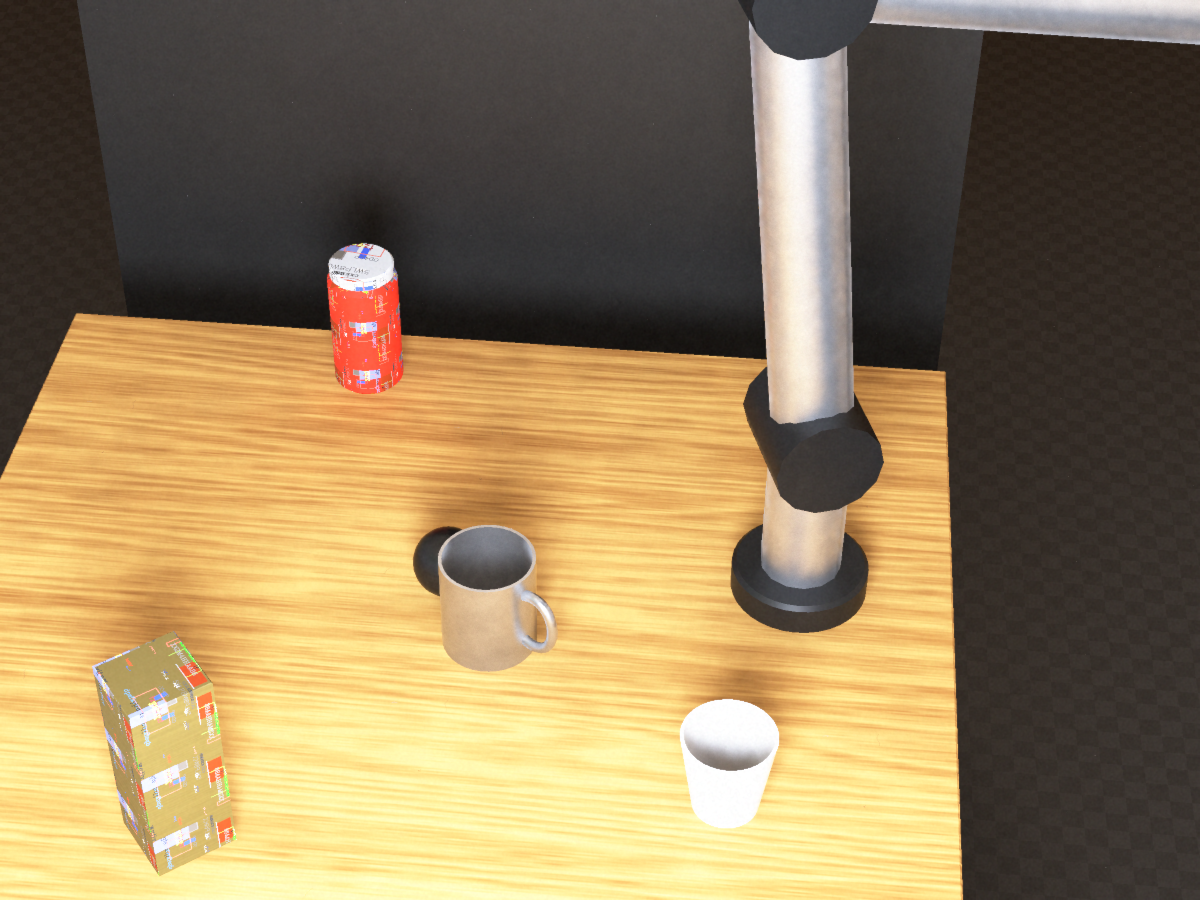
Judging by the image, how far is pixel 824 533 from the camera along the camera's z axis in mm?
2022

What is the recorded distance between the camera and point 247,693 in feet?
6.58

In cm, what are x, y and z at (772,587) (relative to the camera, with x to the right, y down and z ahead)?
(16.0, 12.8, 206.5)

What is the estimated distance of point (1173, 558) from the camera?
3.08 meters

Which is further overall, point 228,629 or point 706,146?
point 706,146

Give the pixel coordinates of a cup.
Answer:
(727, 748)

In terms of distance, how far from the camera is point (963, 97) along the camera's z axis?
2365 millimetres

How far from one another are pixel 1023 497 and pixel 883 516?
1039 millimetres

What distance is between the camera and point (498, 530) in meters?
2.03

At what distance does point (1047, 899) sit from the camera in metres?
2.63

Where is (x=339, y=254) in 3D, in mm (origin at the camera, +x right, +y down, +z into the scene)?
(-266, -199, 2264)

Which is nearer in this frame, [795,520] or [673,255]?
[795,520]

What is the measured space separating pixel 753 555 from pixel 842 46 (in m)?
0.59

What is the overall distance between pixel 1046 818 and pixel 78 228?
74.00 inches

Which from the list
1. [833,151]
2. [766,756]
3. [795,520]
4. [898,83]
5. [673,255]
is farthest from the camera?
[673,255]

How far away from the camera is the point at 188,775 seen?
1.80 meters

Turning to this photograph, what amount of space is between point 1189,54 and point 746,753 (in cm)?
261.2

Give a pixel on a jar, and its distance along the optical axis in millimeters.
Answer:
[365,318], 2258 millimeters

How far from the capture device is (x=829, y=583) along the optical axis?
2069mm
